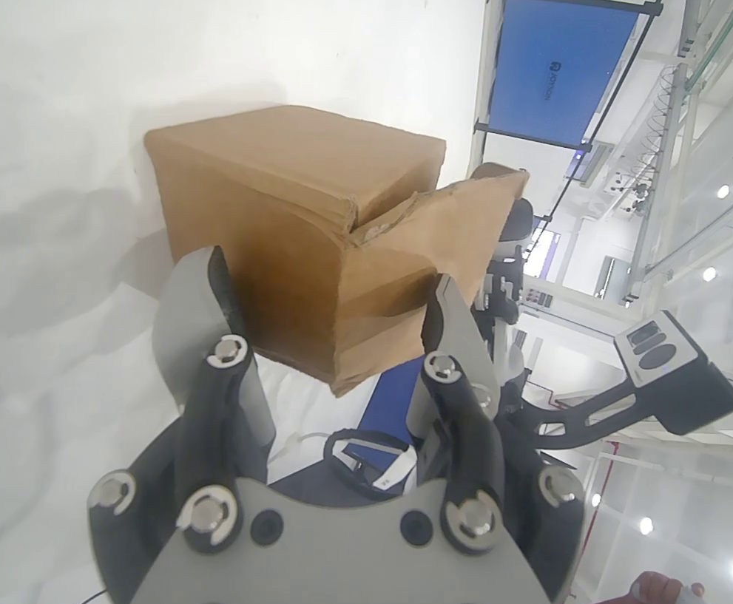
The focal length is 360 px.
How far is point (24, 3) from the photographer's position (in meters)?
0.067

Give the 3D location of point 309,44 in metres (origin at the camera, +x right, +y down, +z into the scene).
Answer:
(-0.028, -0.127, 0.164)

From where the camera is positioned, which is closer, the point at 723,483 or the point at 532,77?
the point at 532,77

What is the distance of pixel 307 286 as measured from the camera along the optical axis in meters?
0.109

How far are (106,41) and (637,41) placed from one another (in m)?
3.629

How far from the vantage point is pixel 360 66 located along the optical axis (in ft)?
0.701

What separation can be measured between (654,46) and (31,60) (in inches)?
263.58

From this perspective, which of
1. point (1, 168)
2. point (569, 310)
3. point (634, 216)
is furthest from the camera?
point (569, 310)

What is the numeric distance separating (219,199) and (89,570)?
190 mm

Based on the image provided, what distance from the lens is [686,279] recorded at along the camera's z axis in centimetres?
613.9

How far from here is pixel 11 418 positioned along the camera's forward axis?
103mm

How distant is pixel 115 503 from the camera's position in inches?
2.50

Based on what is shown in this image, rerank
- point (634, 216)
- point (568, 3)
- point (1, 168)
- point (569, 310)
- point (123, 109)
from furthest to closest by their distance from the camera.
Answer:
1. point (569, 310)
2. point (634, 216)
3. point (568, 3)
4. point (123, 109)
5. point (1, 168)

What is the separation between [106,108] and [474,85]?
0.554 meters

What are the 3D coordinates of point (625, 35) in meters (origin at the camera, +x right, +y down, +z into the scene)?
(1.909, -1.946, 2.434)

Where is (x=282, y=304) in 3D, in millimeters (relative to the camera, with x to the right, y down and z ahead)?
(-28, 1, 116)

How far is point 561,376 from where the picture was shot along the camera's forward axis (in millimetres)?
7552

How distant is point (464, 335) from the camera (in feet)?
0.357

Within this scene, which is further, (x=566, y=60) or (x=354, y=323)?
(x=566, y=60)

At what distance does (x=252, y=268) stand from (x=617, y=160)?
285.53 inches

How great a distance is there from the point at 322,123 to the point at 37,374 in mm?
139

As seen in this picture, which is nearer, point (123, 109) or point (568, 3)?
point (123, 109)

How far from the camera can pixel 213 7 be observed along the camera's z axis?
11.2cm
